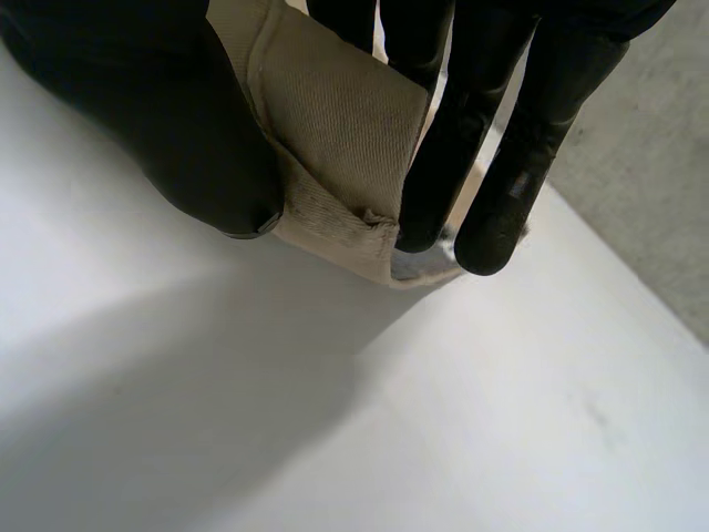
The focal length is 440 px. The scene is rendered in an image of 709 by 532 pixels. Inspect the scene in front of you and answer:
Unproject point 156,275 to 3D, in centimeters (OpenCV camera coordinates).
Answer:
(-8.2, 0.5, 18.4)

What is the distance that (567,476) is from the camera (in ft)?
0.81

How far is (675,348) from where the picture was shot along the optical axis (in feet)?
1.66

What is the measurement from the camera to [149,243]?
19.1 cm

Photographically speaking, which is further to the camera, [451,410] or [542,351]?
[542,351]

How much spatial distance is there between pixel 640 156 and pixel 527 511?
53.7cm

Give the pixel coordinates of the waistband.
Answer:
(342,123)

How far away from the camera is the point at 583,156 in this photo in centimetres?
61.6

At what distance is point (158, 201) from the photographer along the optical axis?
0.689ft

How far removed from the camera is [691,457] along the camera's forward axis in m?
0.35

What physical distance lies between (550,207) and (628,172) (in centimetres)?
12.7

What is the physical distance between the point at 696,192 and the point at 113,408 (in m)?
0.67

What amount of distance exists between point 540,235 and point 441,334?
0.27 metres

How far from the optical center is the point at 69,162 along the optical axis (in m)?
0.20

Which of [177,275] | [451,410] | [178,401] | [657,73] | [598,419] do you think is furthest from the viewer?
[657,73]

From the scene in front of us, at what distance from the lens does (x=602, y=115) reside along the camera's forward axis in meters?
0.59

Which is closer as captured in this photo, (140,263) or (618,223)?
(140,263)

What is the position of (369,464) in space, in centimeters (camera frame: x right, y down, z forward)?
(0.8, 8.5, 18.4)
